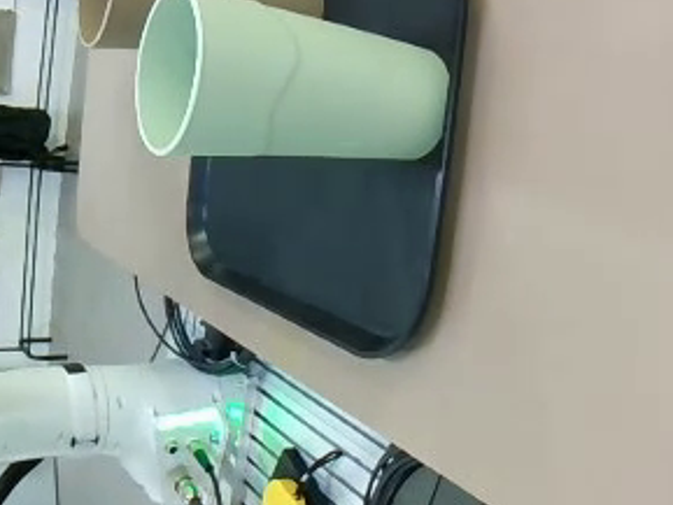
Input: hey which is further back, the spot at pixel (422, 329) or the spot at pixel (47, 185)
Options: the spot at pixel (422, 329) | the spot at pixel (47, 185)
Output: the spot at pixel (47, 185)
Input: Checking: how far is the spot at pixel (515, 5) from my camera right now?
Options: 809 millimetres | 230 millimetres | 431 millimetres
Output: 431 millimetres
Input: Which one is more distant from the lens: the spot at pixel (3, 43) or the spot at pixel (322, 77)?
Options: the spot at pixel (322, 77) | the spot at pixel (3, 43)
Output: the spot at pixel (3, 43)
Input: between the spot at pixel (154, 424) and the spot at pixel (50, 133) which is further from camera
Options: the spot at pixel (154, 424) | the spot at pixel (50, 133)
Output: the spot at pixel (50, 133)
